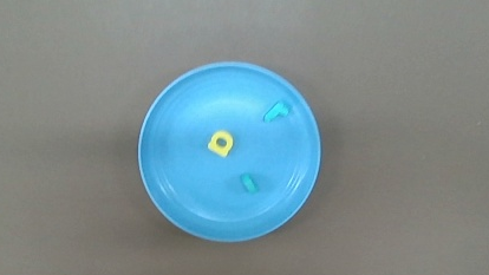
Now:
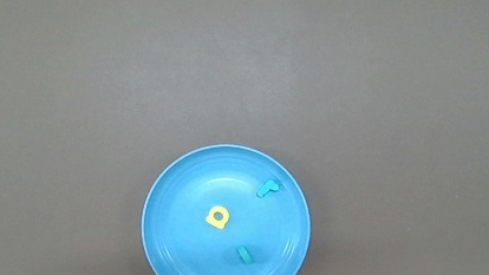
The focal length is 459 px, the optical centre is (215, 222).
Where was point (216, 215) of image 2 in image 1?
[219, 141]
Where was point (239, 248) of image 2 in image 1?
[243, 176]
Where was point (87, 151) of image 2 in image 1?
[74, 68]
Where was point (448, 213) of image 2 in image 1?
[467, 140]
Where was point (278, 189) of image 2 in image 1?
[287, 113]
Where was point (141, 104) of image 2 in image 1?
[133, 12]
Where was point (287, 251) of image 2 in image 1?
[294, 180]
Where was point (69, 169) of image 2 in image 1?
[54, 88]
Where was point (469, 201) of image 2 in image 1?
out of view
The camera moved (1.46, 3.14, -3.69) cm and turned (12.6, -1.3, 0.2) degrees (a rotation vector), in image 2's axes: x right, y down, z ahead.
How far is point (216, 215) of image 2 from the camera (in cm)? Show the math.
Same point in image 1: (219, 141)
Lens distortion: small
With the camera's turn undone = (219, 141) rotated by (-12.6, 1.3, -0.2) degrees = (229, 243)
Shift in y = 243 - 215 = 28 px
Pixels from centre = 243 - 222 = 21 px
Depth = (focal length * move down - pixels from centre * move ahead) / shift = (459 * 3.14 - 21 * (-3.69)) / 28 = (1441.26 - (-77.49)) / 28 = 1518.75 / 28 = 54.2 cm
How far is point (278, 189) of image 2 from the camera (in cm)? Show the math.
Same point in image 1: (287, 113)
Lens distortion: small
With the camera's turn undone = (287, 113) rotated by (-12.6, 1.3, -0.2) degrees = (295, 215)
Shift in y = 215 - 189 = 26 px
Pixels from centre = 215 - 222 = -7 px
Depth = (focal length * move down - pixels from centre * move ahead) / shift = (459 * 3.14 - (-7) * (-3.69)) / 26 = (1441.26 - 25.83) / 26 = 1415.43 / 26 = 54.4 cm
